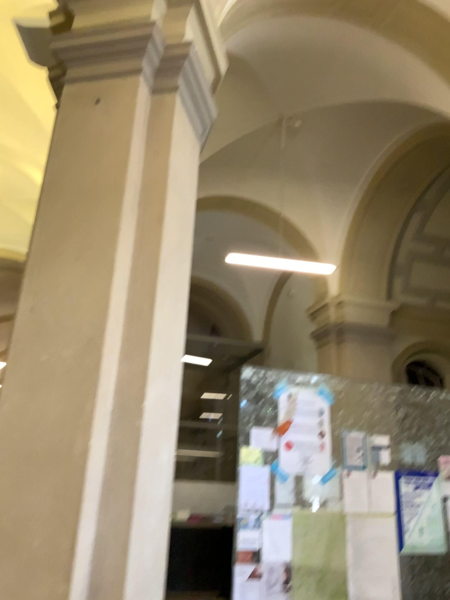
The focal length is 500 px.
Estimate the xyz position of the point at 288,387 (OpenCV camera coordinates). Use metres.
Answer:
(0.48, 0.69, 3.90)

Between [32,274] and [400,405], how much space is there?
3.07 meters

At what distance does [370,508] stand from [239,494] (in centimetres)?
103

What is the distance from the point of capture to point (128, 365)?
8.96 feet

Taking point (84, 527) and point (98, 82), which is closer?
point (84, 527)

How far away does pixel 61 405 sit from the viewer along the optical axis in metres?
2.50

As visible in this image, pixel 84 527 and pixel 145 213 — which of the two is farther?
pixel 145 213

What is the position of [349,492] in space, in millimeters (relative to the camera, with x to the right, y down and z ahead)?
(932, 1466, 3797)

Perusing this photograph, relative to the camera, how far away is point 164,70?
11.0 feet

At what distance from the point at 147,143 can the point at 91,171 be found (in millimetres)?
412

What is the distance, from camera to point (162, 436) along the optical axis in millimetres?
2832

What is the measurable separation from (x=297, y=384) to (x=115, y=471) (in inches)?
71.8

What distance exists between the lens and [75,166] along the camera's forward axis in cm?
305

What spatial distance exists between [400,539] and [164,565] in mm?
1980

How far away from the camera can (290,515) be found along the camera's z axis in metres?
3.59

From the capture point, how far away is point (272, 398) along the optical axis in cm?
382

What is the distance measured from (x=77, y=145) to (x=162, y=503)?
2189mm

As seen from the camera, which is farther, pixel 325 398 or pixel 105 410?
pixel 325 398

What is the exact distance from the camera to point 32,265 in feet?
9.32

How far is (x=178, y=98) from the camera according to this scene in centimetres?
344

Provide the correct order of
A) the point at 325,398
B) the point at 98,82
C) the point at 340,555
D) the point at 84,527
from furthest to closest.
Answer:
the point at 325,398, the point at 340,555, the point at 98,82, the point at 84,527

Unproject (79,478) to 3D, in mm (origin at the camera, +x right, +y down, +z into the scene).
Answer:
(-682, 838, 2342)

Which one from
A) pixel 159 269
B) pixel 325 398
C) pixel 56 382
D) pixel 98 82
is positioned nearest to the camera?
pixel 56 382
